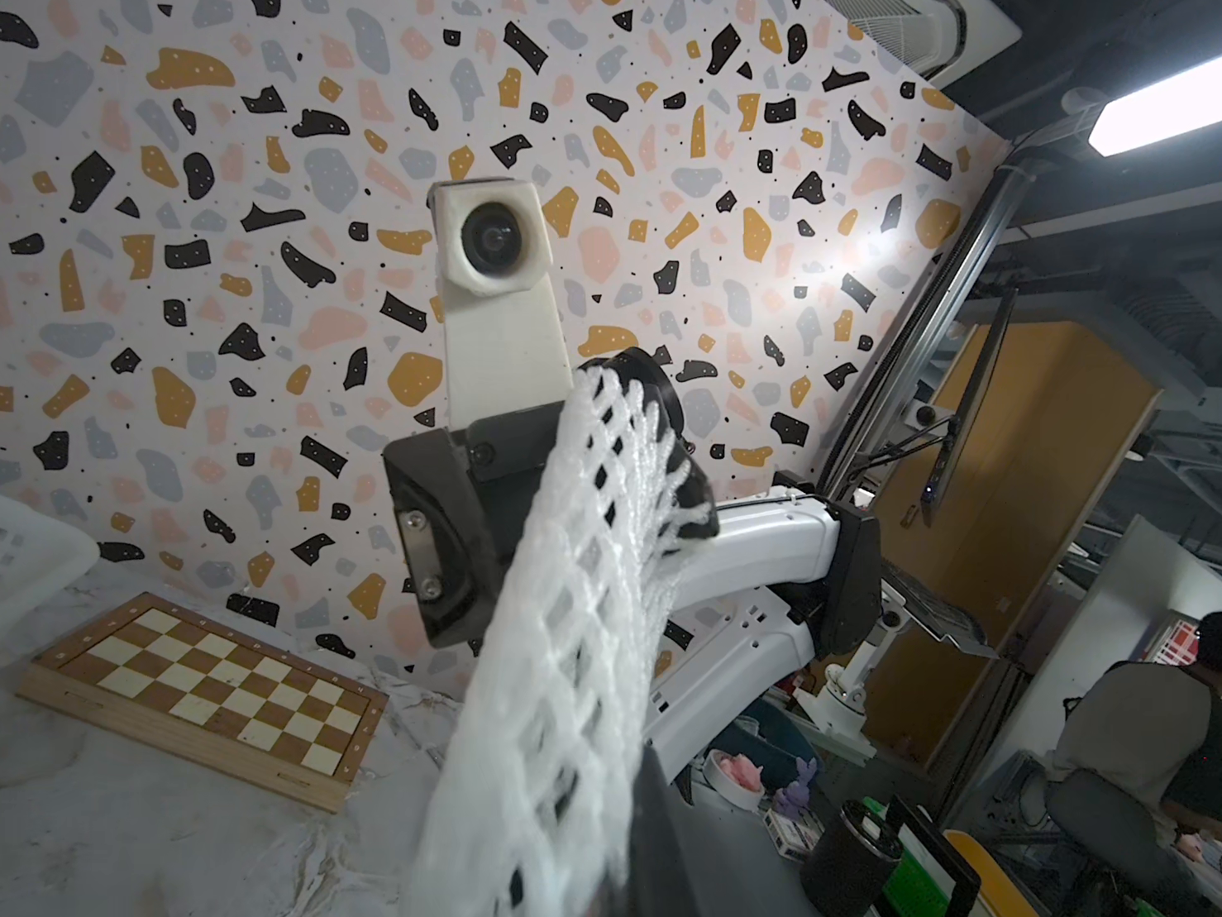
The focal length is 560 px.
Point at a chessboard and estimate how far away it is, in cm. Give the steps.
Pixel: (159, 675)
Edge pixels: (179, 755), (228, 628)
Size in the image = sqrt((228 - 179)^2 + (755 - 628)^2) = 136 px
Actual size ≈ 11.2 cm
Depth = focal length * actual size / size in the image = 560 * 11.2 / 136 = 46.1 cm
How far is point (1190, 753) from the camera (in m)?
1.770
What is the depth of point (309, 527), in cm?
65.0
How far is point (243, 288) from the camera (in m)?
0.601
